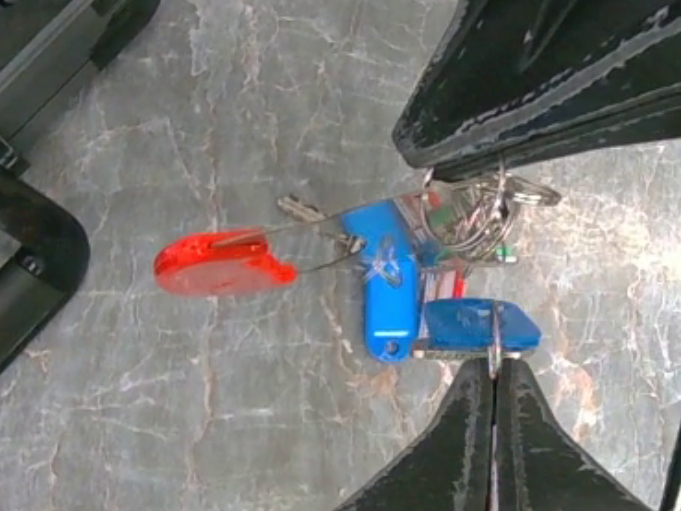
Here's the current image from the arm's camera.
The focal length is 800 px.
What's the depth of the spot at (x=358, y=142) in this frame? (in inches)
13.7 inches
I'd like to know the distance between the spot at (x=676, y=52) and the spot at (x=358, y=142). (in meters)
0.250 meters
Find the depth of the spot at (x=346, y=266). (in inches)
13.6 inches
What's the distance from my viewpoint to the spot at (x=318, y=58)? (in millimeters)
352 millimeters
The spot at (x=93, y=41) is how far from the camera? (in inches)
12.5 inches
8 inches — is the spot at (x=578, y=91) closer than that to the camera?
Yes
